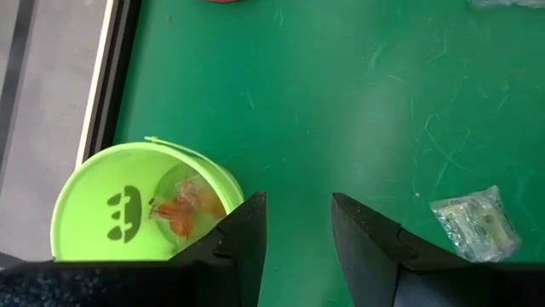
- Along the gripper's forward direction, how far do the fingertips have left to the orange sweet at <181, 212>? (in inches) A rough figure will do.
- 6 in.
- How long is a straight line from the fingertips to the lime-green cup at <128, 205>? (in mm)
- 236 mm.
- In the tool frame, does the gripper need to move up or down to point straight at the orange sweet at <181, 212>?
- Down.
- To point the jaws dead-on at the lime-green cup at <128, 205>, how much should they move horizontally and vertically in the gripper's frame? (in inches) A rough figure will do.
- Left 6 in; down 3 in.
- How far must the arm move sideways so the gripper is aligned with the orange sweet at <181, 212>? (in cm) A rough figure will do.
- Left 11 cm.
